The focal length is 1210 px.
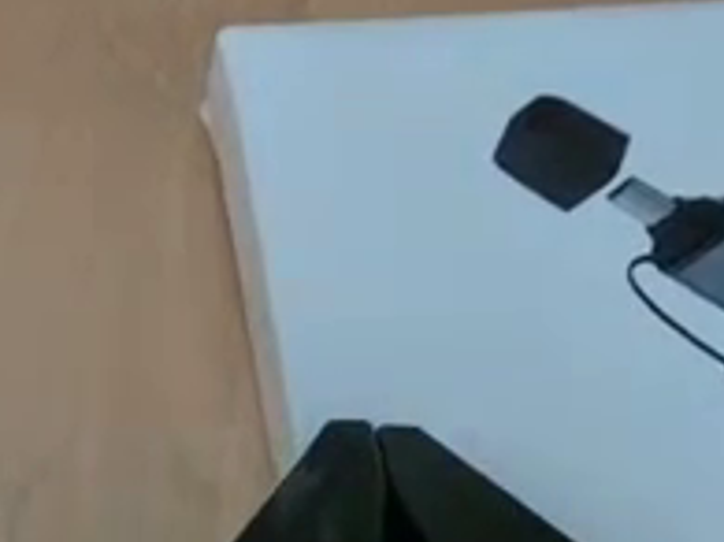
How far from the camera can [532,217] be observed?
0.126 m

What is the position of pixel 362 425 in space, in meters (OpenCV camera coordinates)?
(0.000, 0.013, 0.105)

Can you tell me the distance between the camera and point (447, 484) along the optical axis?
0.303 ft

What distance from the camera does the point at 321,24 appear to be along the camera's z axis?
146mm

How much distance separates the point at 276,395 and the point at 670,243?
0.044m

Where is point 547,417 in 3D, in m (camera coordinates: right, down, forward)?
(0.017, 0.014, 0.116)

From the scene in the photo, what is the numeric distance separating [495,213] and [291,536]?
0.176 ft

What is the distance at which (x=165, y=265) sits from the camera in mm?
124

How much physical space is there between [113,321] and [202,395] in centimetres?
1.2

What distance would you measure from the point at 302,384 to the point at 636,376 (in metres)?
0.033

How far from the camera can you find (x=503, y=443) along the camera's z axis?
4.48 inches

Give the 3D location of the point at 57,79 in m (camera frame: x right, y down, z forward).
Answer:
(-0.035, -0.022, 0.135)

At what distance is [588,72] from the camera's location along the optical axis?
0.136 meters

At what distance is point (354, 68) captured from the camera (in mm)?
130

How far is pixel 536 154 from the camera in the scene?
129 mm

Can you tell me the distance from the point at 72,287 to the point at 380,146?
0.115ft

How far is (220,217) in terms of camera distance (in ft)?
0.421
